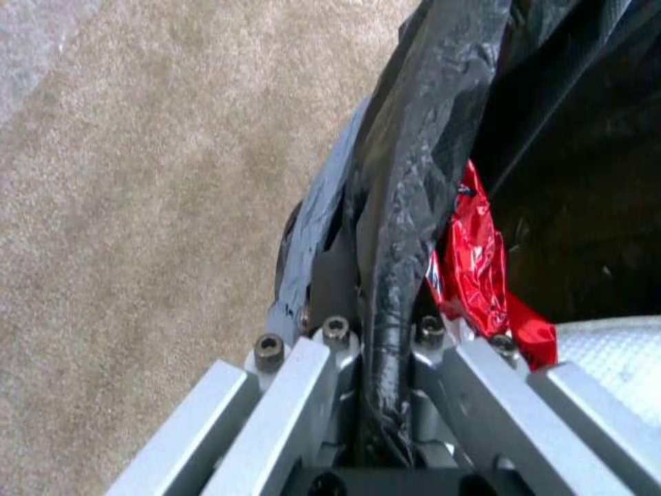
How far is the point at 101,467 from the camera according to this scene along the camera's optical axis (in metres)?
0.263

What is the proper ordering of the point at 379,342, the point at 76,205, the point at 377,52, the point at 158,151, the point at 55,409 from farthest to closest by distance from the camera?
1. the point at 377,52
2. the point at 158,151
3. the point at 76,205
4. the point at 55,409
5. the point at 379,342

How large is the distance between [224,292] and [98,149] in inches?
5.77

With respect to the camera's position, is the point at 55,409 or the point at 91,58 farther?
the point at 91,58

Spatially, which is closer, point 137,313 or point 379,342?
point 379,342

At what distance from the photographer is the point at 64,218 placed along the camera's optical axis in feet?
0.916

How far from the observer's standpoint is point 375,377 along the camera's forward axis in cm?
9.0

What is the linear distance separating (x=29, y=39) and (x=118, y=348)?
21.5 cm

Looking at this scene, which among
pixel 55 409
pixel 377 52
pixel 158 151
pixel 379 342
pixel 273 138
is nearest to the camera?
pixel 379 342

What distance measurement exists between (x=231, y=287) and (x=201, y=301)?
0.030 metres

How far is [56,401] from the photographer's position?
0.257m

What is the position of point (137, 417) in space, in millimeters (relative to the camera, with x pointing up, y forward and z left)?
(-106, 279, 160)

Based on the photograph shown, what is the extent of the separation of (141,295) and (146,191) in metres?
0.072

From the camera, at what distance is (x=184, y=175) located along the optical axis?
32.9 cm

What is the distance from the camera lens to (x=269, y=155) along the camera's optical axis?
0.374m

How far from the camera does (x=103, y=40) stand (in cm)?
31.7

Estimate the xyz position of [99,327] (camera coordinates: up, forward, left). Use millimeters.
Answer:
(-50, 277, 190)

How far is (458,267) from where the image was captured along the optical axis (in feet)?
0.428

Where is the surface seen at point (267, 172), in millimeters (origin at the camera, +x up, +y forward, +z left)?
(62, 369, 67)

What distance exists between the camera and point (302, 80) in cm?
41.2

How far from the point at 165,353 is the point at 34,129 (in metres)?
0.178

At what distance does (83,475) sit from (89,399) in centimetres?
4.2

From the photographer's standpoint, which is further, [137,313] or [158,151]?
[158,151]
